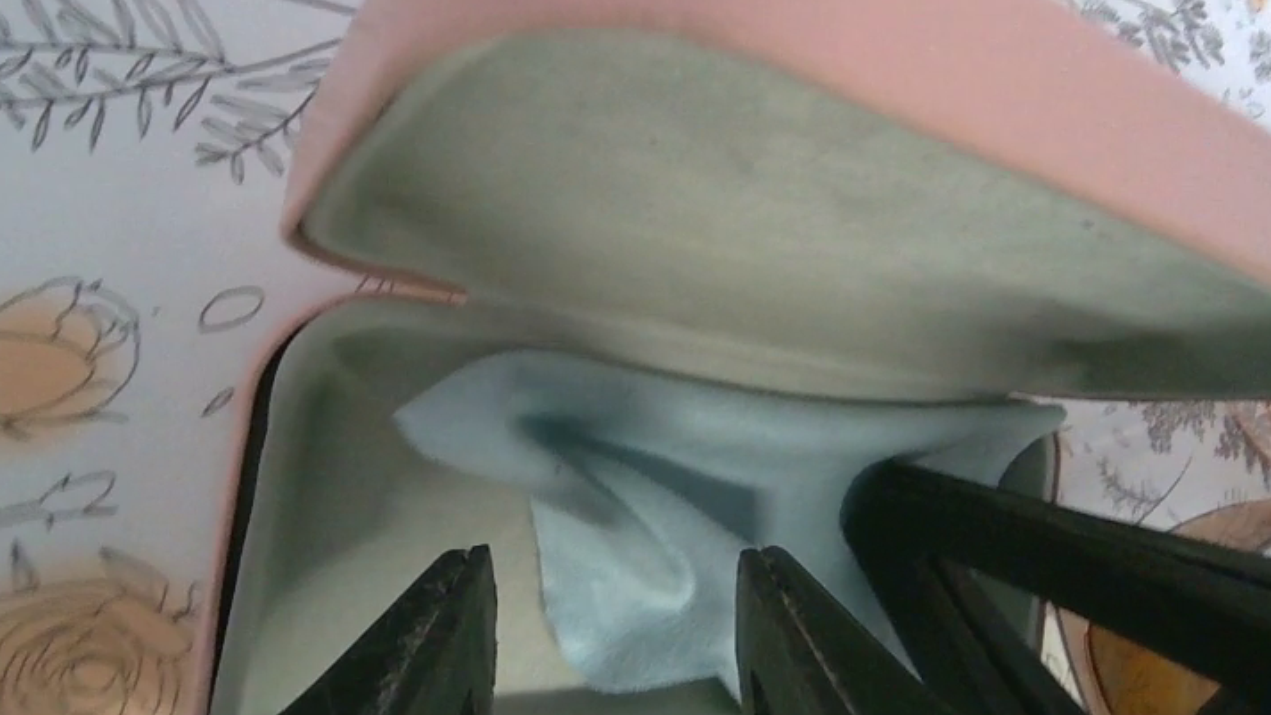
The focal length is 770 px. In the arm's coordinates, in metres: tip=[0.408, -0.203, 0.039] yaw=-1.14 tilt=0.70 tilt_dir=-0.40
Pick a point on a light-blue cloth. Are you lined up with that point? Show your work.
Light-blue cloth: pixel (678, 469)
Going straight down, the gripper lands at: (532, 545)
Error right in the picture ≈ 0.024 m
Error up in the picture ≈ 0.010 m
Picture right, in the arm's axes = (cos(yaw), sin(yaw)) = (cos(-1.14), sin(-1.14)) = (0.418, -0.909)
Picture up, in the arm's axes = (-sin(yaw), cos(yaw)) = (0.909, 0.418)
Move = error right × picture right + error up × picture up = 0.024 × (0.418, -0.909) + 0.010 × (0.909, 0.418) = (0.019, -0.018) m
Goal = tip + move = (0.408, -0.203) + (0.019, -0.018) = (0.427, -0.221) m
Distance to move = √(0.019² + (-0.018)²) = 0.026 m
Lined up (within 0.02 m)? 0.026 ≥ 0.02, so no
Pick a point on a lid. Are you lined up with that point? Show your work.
Lid: pixel (772, 38)
Going straight down, the gripper lands at: (532, 545)
Error right in the picture ≈ -0.022 m (measured parallel to the ground, though from here the point appears right of the landing spot)
Error up in the picture ≈ 0.049 m
Picture right, in the arm's axes = (cos(yaw), sin(yaw)) = (cos(-1.14), sin(-1.14)) = (0.418, -0.909)
Picture up, in the arm's axes = (-sin(yaw), cos(yaw)) = (0.909, 0.418)
Move = error right × picture right + error up × picture up = -0.022 × (0.418, -0.909) + 0.049 × (0.909, 0.418) = (0.035, 0.040) m
Goal = tip + move = (0.408, -0.203) + (0.035, 0.040) = (0.443, -0.163) m
Distance to move = √(0.035² + 0.040²) = 0.053 m
Lined up (within 0.02 m)? 0.053 ≥ 0.02, so no
